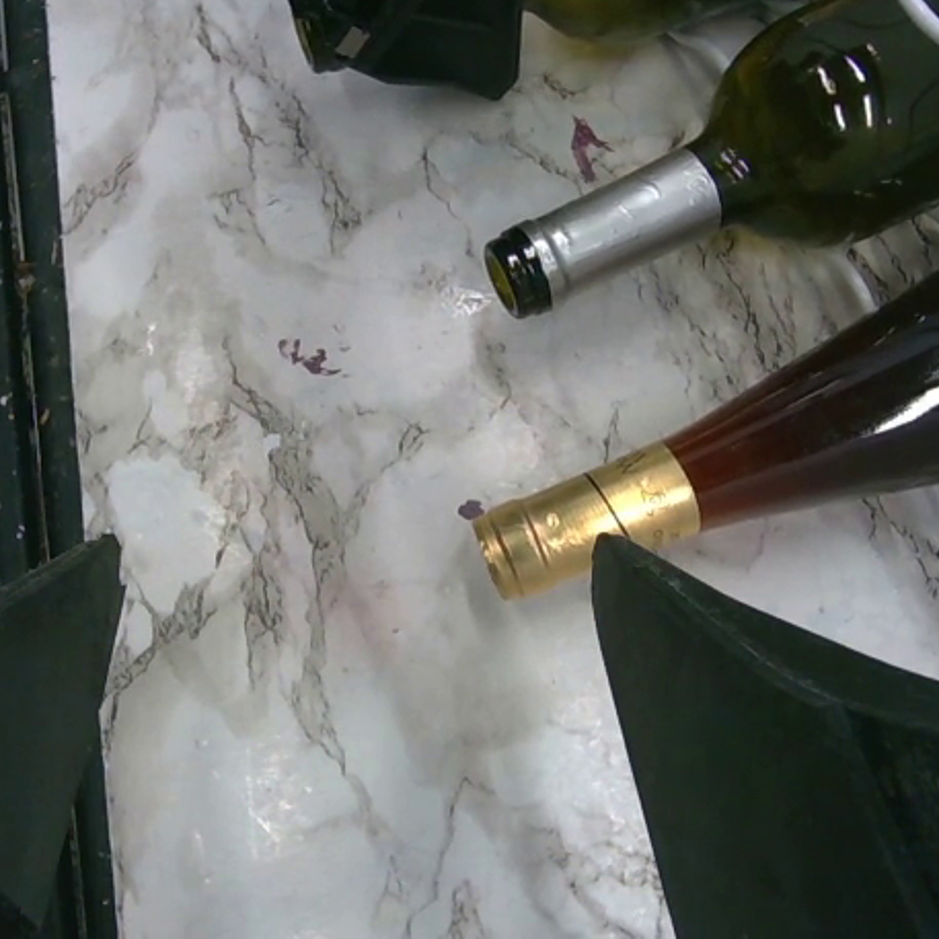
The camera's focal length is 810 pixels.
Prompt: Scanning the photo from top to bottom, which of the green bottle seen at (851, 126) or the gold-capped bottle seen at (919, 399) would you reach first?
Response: the green bottle

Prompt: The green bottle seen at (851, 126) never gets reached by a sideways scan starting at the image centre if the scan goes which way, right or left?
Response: left

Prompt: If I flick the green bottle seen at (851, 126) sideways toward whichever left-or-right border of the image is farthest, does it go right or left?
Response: left

